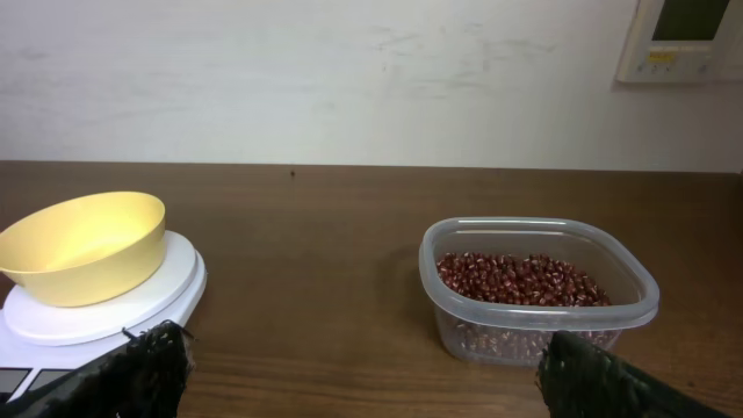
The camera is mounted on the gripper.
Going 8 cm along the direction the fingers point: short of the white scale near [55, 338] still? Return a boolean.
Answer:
True
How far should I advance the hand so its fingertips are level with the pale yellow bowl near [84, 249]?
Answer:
About 22.5 cm.
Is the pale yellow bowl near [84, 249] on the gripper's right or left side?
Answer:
Left.
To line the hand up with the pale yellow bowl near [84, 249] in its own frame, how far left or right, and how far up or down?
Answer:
Left: 26.5 cm, then down: 10.7 cm.
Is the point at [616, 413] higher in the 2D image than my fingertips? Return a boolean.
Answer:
False.
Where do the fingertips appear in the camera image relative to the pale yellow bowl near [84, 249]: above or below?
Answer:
Below.
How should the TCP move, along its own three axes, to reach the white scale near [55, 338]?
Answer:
Left: 22.8 cm, then down: 12.8 cm, then forward: 13.4 cm.
